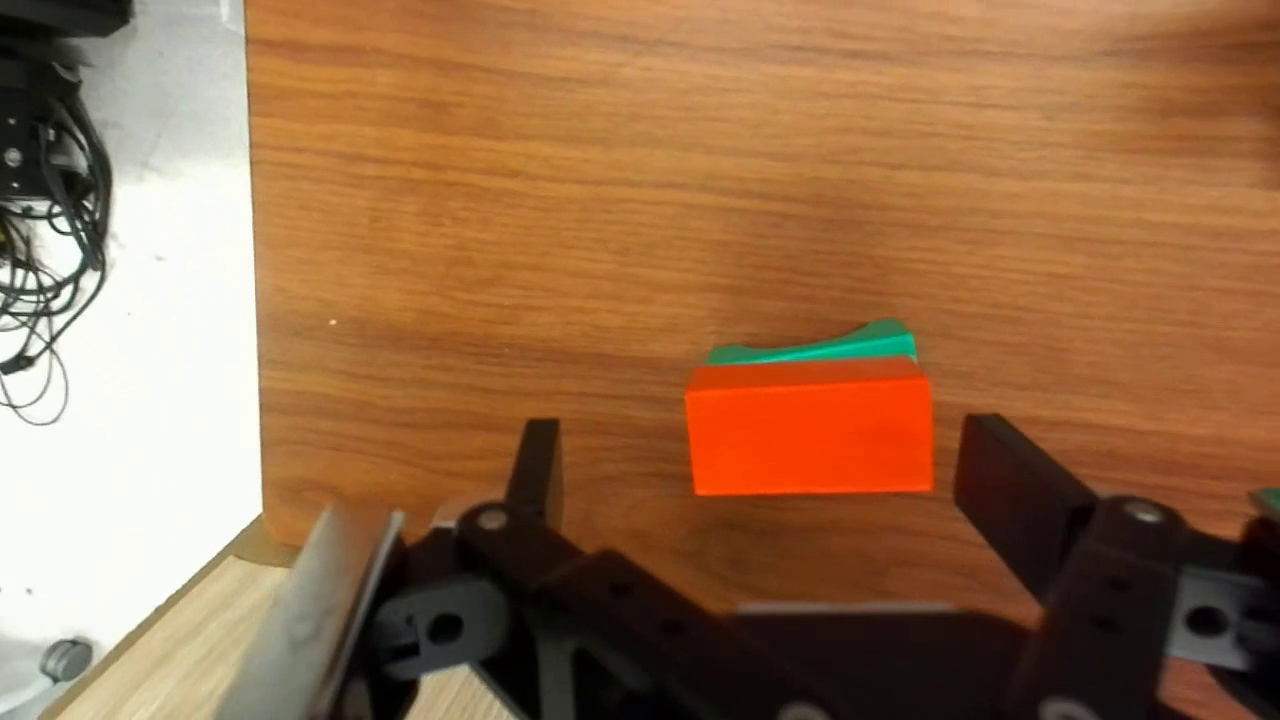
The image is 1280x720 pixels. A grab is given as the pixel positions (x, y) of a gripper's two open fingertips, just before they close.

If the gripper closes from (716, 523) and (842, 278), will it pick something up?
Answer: Yes

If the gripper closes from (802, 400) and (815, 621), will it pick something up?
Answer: No

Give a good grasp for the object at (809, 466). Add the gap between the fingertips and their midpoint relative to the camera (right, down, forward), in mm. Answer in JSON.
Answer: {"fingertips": [[668, 370], [953, 427]], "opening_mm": 84, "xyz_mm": [50, 11, 219]}

